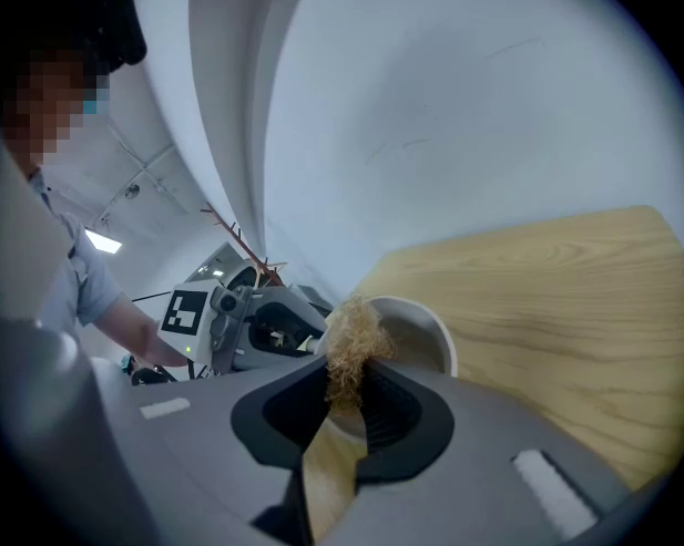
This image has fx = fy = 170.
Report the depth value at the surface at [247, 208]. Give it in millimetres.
1155 millimetres.

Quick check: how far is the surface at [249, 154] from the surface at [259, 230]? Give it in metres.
1.088 metres.

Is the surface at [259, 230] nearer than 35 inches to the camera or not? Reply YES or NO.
NO.

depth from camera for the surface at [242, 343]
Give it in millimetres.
149 millimetres.

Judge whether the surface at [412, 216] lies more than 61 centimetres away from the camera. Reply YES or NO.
NO.

